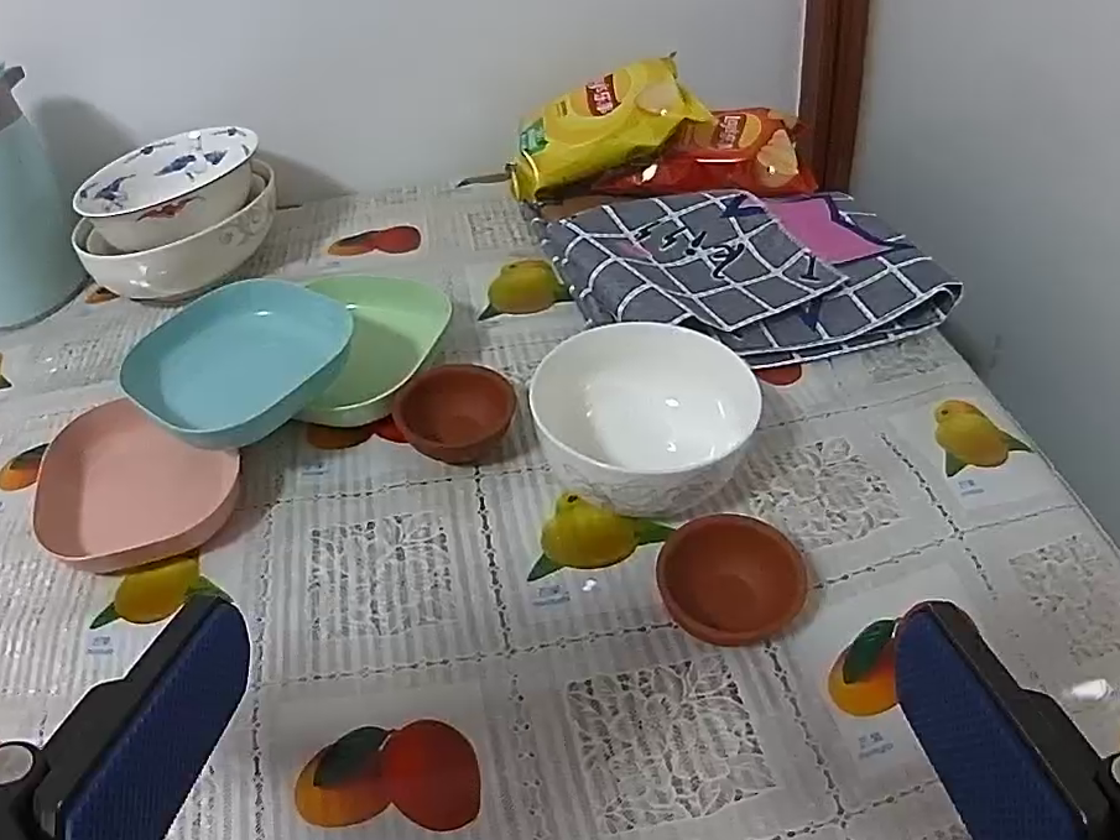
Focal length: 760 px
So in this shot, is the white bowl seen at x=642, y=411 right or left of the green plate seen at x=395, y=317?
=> Right.
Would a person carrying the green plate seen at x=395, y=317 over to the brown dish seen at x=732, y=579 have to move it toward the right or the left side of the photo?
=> Right.
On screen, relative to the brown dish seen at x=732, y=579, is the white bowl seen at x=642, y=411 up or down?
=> Up.
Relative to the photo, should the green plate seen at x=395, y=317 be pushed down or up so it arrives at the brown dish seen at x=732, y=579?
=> Down.
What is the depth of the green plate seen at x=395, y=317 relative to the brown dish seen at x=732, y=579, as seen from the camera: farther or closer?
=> Farther.
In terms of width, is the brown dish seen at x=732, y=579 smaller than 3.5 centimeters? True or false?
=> False.
